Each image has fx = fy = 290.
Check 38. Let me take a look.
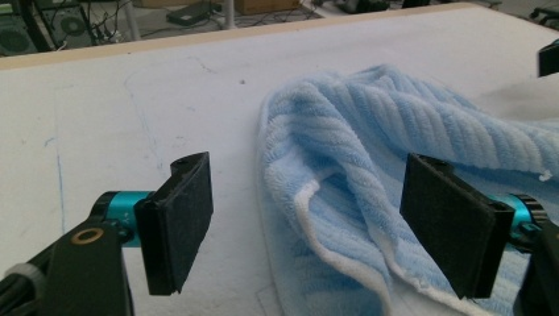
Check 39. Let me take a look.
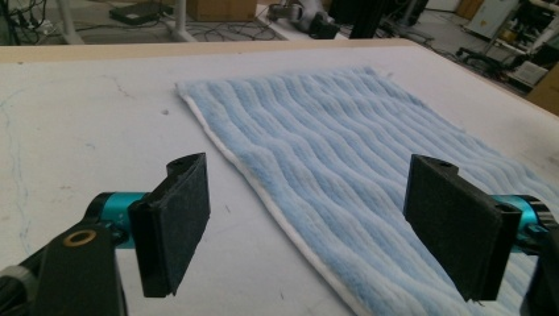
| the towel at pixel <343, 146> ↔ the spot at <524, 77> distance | 3.43 meters |
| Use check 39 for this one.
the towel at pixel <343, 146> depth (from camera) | 0.24 meters |
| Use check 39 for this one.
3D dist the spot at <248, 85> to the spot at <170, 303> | 0.21 meters |
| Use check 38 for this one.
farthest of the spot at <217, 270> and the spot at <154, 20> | the spot at <154, 20> |
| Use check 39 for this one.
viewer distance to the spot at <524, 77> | 2.70 meters |
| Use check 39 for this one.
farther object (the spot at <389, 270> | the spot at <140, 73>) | the spot at <140, 73> |
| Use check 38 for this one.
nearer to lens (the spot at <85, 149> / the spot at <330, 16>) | the spot at <85, 149> |
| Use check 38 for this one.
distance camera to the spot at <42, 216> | 0.15 meters |
